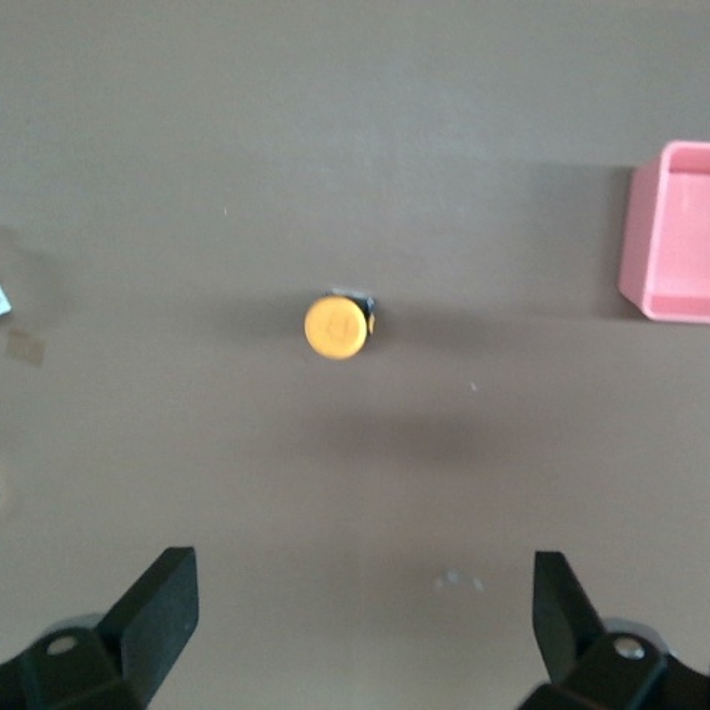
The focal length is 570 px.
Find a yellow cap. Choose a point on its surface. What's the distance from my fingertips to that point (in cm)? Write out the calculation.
Where the fingertips would meet: pixel (371, 565), depth: about 16.4 cm
Yellow cap: pixel (337, 326), depth: about 36.1 cm
Ahead = object depth - fingertip depth = 36.1 - 16.4 = 19.7 cm
Right of the fingertips: about -3.4 cm
Down from the fingertips: about -7.9 cm
Straight-line distance = sqrt(ahead^2 + right^2 + down^2) = sqrt(19.7^2 + (-3.4)^2 + (-7.9)^2) = 21.5 cm
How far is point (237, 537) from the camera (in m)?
0.48
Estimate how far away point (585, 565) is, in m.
0.48
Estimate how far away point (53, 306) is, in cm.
44.2
